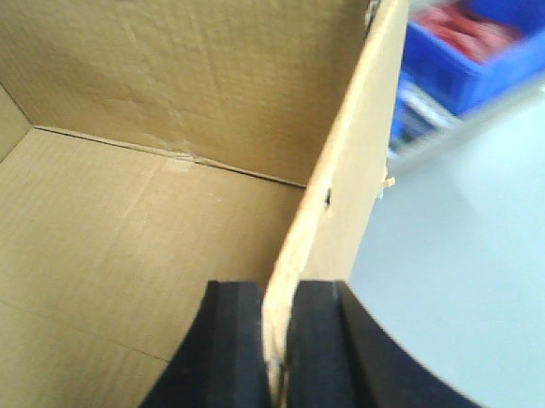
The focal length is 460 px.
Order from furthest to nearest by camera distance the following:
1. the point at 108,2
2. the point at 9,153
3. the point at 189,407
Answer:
the point at 9,153 → the point at 108,2 → the point at 189,407

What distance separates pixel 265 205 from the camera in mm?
353

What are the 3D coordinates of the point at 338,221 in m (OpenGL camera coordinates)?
(0.023, -0.006, -0.165)

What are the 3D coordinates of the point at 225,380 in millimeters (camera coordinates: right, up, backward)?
(-8, -29, -77)

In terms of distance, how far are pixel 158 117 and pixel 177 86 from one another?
0.141 ft

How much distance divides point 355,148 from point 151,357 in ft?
0.680

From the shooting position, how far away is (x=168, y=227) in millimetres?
350

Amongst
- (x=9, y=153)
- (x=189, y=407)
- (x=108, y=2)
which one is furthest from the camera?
(x=9, y=153)

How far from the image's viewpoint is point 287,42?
0.251m

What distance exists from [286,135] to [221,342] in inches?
9.51

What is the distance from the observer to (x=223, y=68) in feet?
0.932

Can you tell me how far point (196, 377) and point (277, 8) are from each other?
0.205 m

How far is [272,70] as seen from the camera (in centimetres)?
27.2

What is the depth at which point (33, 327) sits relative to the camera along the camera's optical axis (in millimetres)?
320

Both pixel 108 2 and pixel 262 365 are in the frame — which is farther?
pixel 108 2

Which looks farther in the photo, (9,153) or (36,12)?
(9,153)

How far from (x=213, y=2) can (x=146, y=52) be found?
69 mm

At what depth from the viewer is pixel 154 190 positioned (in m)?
0.370

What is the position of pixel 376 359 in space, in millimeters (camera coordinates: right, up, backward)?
(18, -27, -83)

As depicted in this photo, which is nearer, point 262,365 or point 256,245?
point 262,365

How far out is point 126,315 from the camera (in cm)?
31.8

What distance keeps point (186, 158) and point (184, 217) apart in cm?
5.4

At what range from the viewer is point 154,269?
13.12 inches
